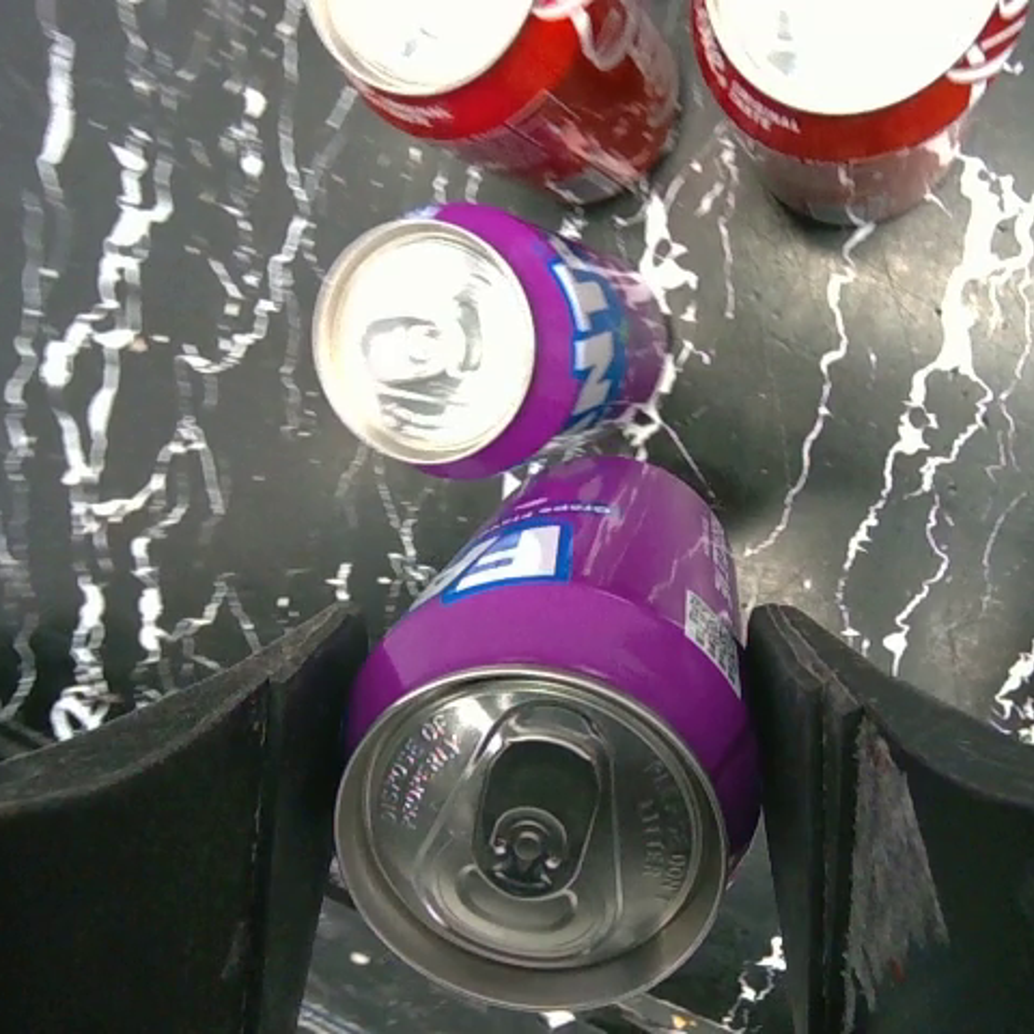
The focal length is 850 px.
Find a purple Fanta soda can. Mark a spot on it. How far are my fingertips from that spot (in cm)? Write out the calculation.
Where the fingertips would meet: pixel (562, 620), depth ~ 14.9 cm
Purple Fanta soda can: pixel (548, 813), depth ~ 11.2 cm
Ahead = object depth - fingertip depth = 11.2 - 14.9 = -3.7 cm
Right of the fingertips ~ 0.0 cm
Down from the fingertips ~ 2.1 cm
Distance = sqrt(ahead**2 + right**2 + down**2) = sqrt((-3.7)**2 + 0.0**2 + 2.1**2) = 4.3 cm
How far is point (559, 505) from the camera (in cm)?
16.0
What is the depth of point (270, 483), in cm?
34.3
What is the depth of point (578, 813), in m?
0.113
